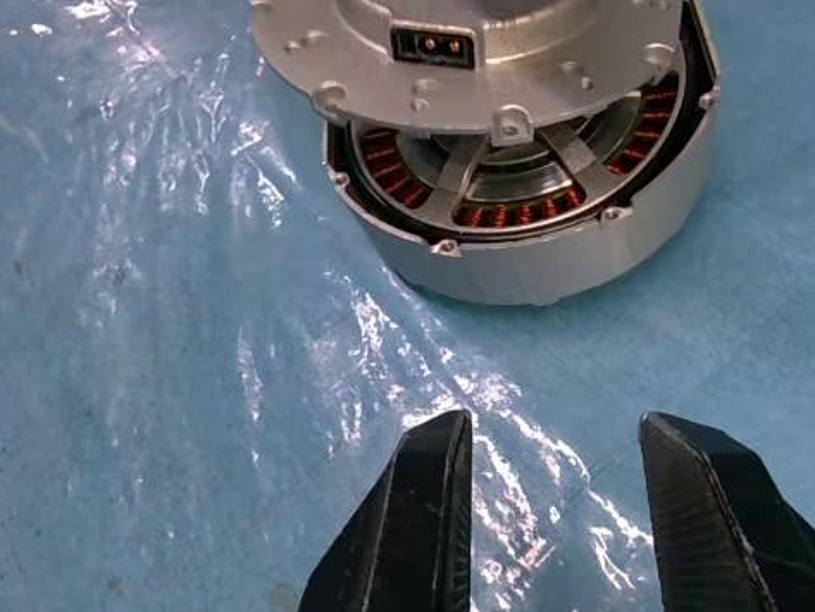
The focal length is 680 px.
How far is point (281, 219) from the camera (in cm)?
18.7
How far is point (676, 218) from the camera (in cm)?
14.5
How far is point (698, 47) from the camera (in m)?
0.14
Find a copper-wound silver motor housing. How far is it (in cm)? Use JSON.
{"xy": [517, 109], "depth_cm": 12.1}
